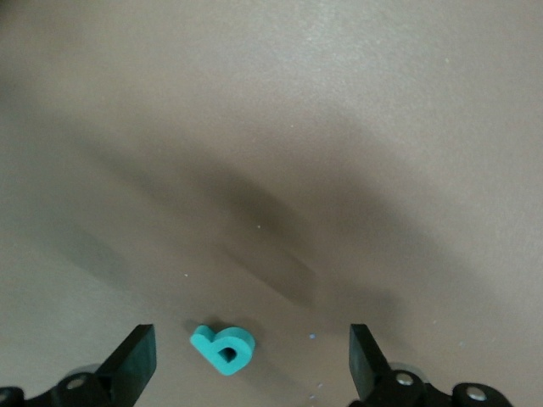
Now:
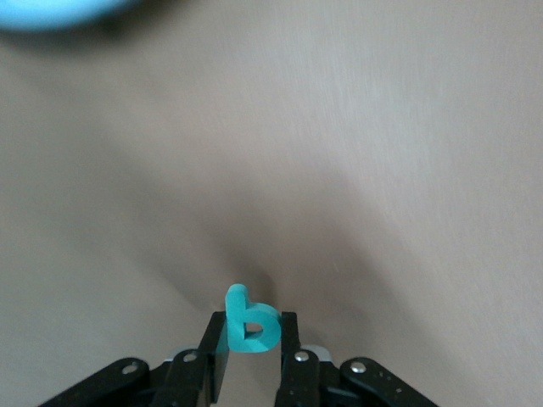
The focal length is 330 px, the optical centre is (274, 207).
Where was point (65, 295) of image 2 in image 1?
[18, 307]
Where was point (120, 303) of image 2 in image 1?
[71, 304]
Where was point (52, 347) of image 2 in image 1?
[24, 355]
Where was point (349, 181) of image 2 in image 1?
[249, 139]
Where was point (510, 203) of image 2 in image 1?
[417, 126]
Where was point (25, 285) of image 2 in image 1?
out of view
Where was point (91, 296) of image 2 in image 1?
[42, 303]
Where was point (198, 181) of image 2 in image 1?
[102, 173]
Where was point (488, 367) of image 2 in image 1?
[426, 291]
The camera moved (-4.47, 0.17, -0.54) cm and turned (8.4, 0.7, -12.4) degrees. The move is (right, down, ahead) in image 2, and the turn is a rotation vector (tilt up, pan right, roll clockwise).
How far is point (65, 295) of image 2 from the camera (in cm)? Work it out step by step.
Same point in image 1: (18, 307)
Lens distortion: small
With the camera's turn undone = (18, 307) rotated by (-8.4, -0.7, 12.4) degrees = (-22, 301)
Parallax in x = -22 − 65 = -87 px
Pixels from centre = -22 − 274 = -296 px
Depth = (focal length × move right − pixels from centre × move ahead) ÷ parallax = (330 × (-4.47) − (-296) × (-0.54)) ÷ (-87) = (-1475.1 − 159.84) ÷ (-87) = -1634.94 ÷ (-87) = 18.8 cm
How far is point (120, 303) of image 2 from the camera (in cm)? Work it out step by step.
Same point in image 1: (71, 304)
Lens distortion: small
With the camera's turn undone = (71, 304) rotated by (-8.4, -0.7, 12.4) degrees = (34, 310)
Parallax in x = 34 − 120 = -86 px
Pixels from centre = 34 − 274 = -240 px
Depth = (focal length × move right − pixels from centre × move ahead) ÷ parallax = (330 × (-4.47) − (-240) × (-0.54)) ÷ (-86) = (-1475.1 − 129.6) ÷ (-86) = -1604.7 ÷ (-86) = 18.7 cm
